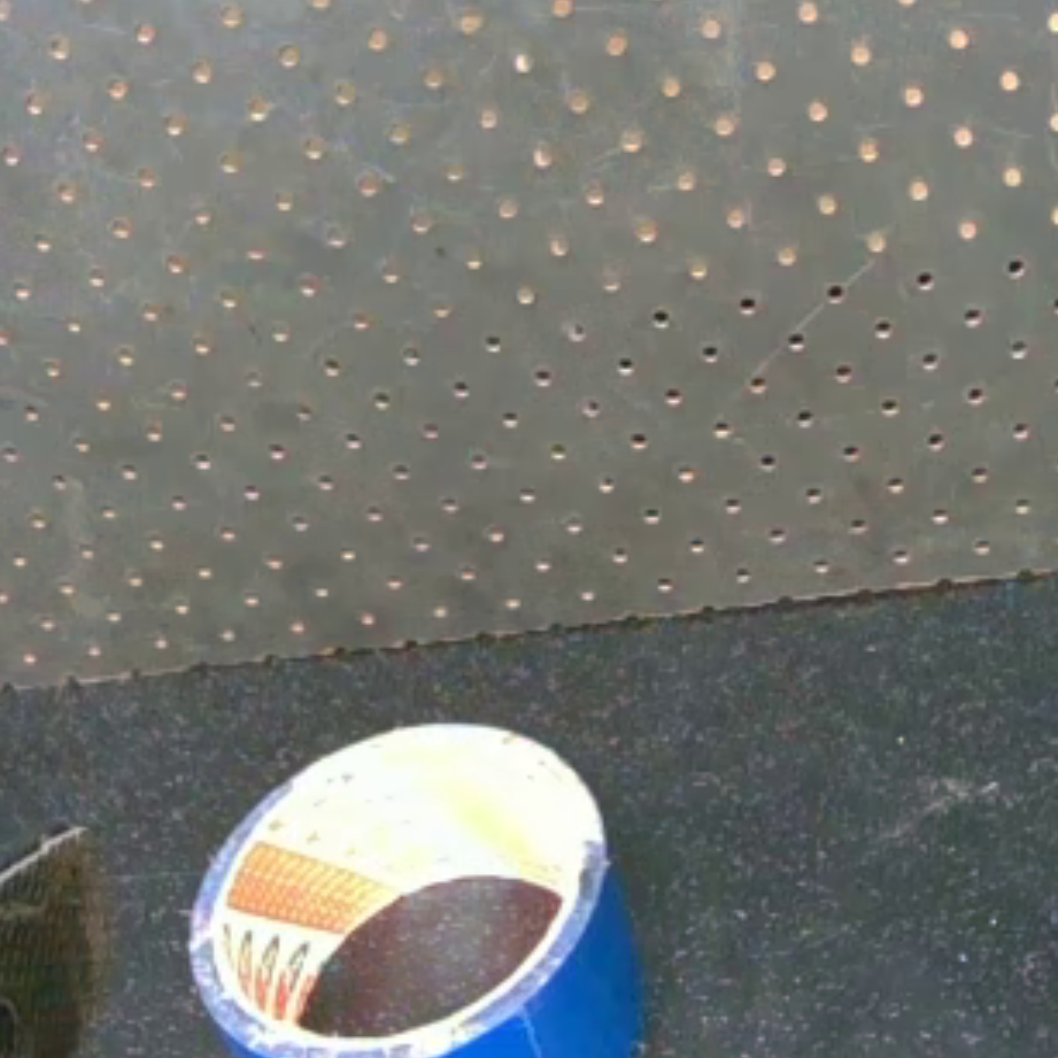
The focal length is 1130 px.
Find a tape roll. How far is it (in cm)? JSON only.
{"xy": [411, 952], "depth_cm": 27.6}
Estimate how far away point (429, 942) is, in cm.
27.7
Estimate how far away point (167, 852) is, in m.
0.327
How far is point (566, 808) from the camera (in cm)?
24.6
